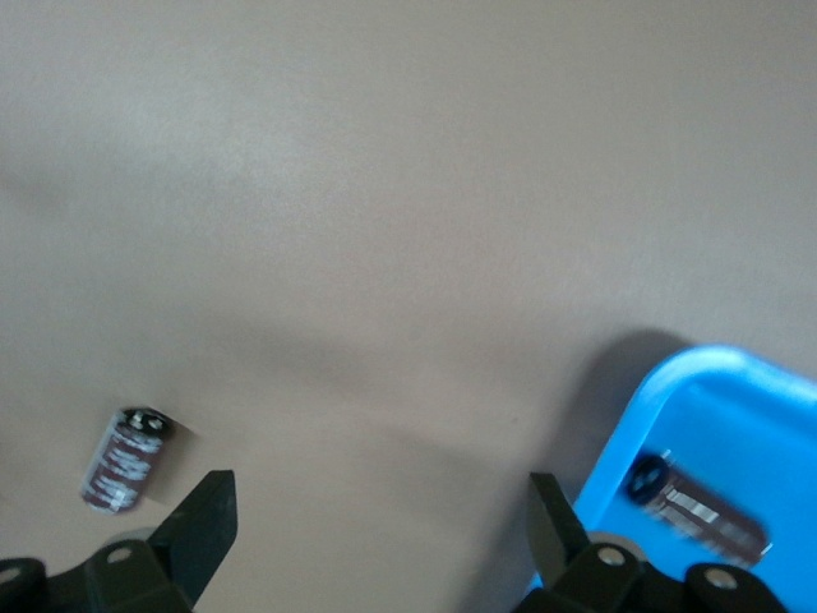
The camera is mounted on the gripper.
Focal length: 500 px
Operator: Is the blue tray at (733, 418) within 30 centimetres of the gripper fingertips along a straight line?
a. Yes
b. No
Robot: a.
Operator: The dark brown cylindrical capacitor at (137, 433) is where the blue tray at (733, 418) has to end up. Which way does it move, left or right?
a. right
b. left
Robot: b.
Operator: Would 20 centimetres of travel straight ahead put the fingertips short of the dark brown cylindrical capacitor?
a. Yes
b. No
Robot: b.
